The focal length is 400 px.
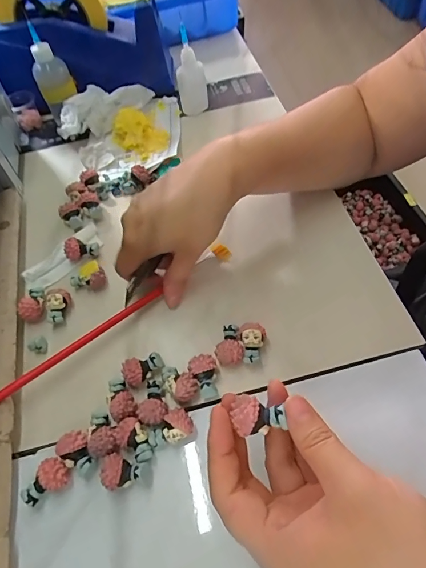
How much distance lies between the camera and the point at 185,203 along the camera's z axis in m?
0.277

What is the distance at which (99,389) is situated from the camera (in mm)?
294

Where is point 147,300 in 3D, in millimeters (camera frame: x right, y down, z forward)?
(-53, 14, 320)

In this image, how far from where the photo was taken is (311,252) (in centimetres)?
33.5

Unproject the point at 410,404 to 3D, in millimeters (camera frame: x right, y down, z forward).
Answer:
(131, 80, 263)

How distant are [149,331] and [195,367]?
61 millimetres

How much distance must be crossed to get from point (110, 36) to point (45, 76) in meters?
0.088

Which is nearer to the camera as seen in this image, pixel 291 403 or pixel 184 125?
pixel 291 403

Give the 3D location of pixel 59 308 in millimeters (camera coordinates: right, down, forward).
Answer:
(-124, 20, 320)

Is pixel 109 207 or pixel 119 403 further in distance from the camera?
pixel 109 207

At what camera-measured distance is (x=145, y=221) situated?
27.8 centimetres

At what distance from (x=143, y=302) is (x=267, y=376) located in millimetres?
113

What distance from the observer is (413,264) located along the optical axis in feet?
1.453

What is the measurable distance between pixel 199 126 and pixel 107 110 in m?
0.107

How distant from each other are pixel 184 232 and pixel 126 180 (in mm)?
158

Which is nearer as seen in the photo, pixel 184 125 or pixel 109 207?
pixel 109 207

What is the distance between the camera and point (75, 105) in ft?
1.429

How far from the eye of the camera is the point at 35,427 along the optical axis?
28.0 centimetres

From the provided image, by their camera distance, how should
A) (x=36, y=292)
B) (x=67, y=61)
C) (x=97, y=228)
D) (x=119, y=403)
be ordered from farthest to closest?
(x=67, y=61) > (x=97, y=228) > (x=36, y=292) > (x=119, y=403)

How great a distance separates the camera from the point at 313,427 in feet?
0.602

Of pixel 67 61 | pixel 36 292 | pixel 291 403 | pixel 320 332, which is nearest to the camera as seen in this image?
pixel 291 403

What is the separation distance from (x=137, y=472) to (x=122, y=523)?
0.033 metres

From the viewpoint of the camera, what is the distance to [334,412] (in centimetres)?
26.5
